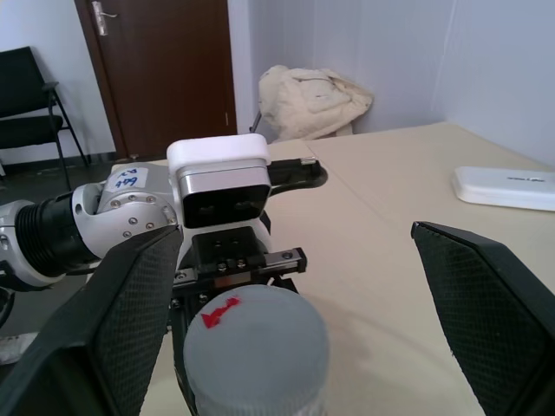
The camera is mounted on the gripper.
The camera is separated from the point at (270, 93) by one hundred thirty-one centimetres.
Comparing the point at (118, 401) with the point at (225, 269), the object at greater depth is the point at (225, 269).
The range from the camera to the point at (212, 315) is twelve centimetres.
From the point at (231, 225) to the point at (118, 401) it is thirteen centimetres.
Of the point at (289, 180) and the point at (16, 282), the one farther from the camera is the point at (16, 282).
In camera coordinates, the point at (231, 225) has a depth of nineteen centimetres.
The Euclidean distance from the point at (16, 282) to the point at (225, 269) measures eighteen centimetres.
